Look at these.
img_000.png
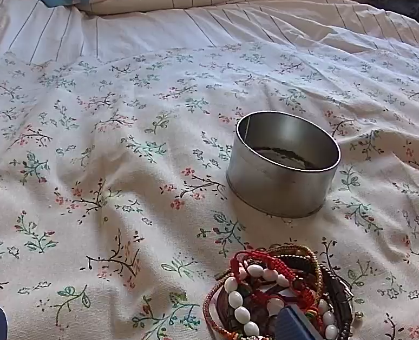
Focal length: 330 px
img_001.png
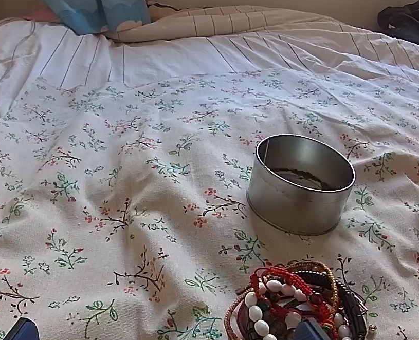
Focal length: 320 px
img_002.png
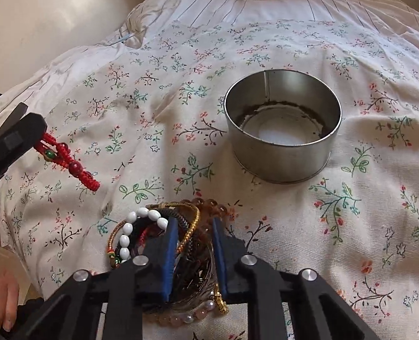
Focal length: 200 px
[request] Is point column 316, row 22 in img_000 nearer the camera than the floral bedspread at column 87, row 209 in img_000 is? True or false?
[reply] False.
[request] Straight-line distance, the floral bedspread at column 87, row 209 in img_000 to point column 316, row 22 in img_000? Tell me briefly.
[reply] ~72.5 cm
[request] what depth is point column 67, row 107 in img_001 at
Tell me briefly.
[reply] 55.8 cm from the camera.
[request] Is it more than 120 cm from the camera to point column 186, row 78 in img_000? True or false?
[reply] False.
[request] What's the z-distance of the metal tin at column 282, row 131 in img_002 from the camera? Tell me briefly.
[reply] Roughly 18.0 cm from the viewpoint.
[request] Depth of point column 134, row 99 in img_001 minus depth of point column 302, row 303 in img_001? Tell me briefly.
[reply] Approximately 35.5 cm.
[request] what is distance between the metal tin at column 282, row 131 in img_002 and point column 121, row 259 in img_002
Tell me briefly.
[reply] That's roughly 18.2 cm.
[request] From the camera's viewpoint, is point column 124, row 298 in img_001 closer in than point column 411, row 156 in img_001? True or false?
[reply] True.
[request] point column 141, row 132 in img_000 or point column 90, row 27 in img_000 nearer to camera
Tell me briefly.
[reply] Point column 141, row 132 in img_000 is the nearer one.
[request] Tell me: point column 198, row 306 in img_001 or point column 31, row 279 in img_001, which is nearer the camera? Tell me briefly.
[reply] Point column 198, row 306 in img_001, by the look of it.
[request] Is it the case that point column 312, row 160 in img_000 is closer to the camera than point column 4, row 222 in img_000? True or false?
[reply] False.
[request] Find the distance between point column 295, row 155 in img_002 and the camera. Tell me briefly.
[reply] It's roughly 12.5 cm from the lens.
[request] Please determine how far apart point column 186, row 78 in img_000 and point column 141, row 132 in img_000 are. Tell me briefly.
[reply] I get 16.9 cm.
